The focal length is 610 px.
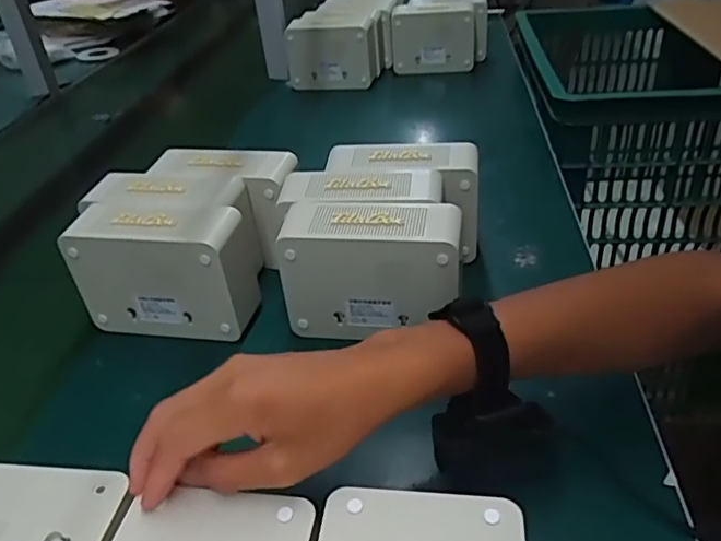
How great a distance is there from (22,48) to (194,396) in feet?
3.26

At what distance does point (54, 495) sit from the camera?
1.131 ft

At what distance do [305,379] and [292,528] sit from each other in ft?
0.25

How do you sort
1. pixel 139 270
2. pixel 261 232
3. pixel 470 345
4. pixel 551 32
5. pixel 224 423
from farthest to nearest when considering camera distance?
pixel 551 32, pixel 261 232, pixel 139 270, pixel 470 345, pixel 224 423

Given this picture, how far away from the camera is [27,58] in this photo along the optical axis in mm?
1066

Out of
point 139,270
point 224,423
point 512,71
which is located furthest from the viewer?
point 512,71

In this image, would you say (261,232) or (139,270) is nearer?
(139,270)

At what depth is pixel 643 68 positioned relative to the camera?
42.17 inches

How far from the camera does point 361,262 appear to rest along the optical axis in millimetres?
459

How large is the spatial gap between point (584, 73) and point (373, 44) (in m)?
0.45

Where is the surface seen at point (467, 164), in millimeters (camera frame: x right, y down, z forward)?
(91, -90, 519)

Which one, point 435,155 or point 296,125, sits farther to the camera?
point 296,125

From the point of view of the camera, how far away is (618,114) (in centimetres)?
73.8

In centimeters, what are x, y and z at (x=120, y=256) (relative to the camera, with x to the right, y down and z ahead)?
(-18.7, -1.1, 48.1)

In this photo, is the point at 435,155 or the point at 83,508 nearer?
the point at 83,508

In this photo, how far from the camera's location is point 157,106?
160.5cm

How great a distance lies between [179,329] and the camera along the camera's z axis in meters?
0.52

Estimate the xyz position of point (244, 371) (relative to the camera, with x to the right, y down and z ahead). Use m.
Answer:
(-0.062, 0.053, 0.326)

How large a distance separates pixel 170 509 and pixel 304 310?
0.654ft

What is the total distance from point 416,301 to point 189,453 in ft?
0.70

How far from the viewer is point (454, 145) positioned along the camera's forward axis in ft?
1.76

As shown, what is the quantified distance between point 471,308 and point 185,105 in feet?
4.79

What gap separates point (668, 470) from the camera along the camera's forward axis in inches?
15.04
